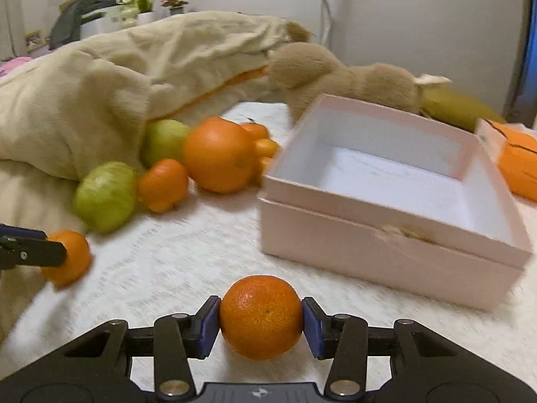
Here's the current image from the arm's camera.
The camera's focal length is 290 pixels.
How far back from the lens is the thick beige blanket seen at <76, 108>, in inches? 8.8in
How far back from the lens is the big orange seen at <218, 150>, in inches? 9.8in
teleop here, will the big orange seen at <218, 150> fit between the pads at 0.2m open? yes
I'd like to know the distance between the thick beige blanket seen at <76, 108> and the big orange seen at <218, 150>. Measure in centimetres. 15.3cm
